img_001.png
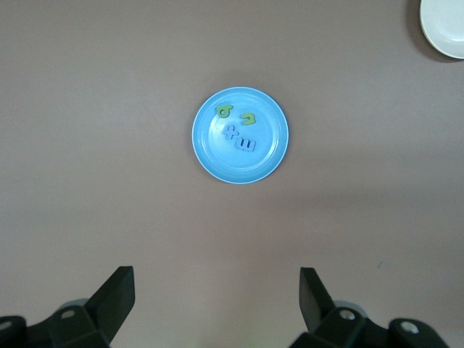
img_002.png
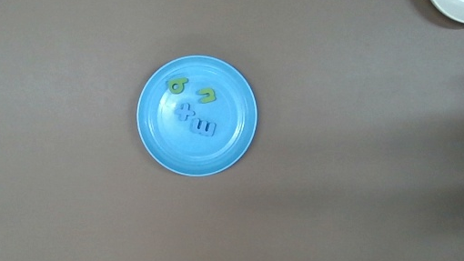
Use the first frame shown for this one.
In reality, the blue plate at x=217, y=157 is 19.8 cm wide.
